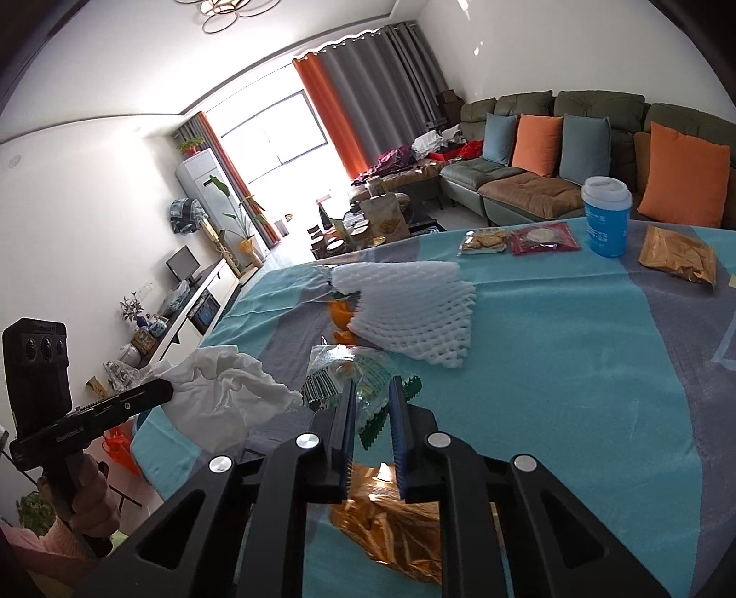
Question: Say which is nearer to the lens: point 397,337 or point 188,191.
Answer: point 397,337

Question: Depth reading at point 404,204, in m?
Answer: about 1.36 m

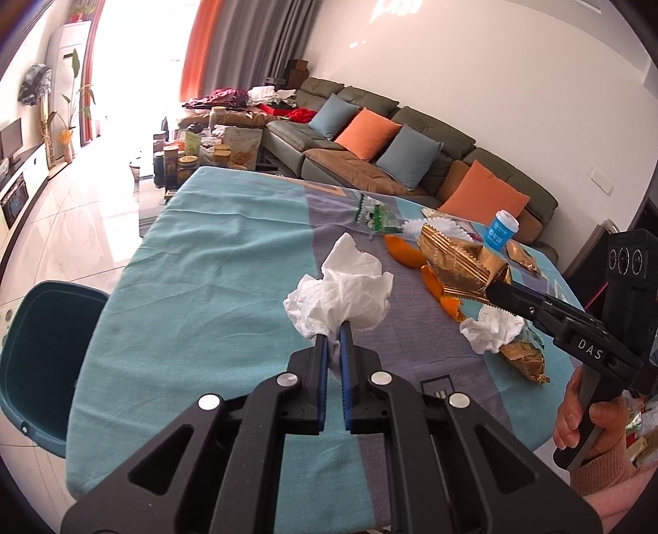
Question: Say which is nearer to the lens: point 483,399 or point 340,115.
Answer: point 483,399

Question: Depth reading at point 473,282, in m?
Answer: about 0.17 m

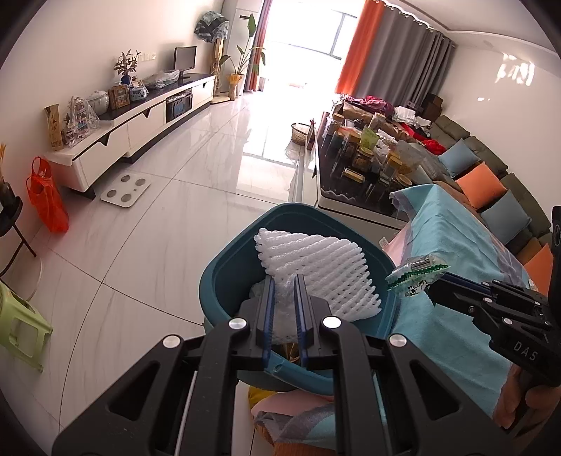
Question: Say which is nearer to the lens: point 123,320 or point 189,69.
Answer: point 123,320

Question: Depth reading at point 231,195, in m?
Answer: about 1.20 m

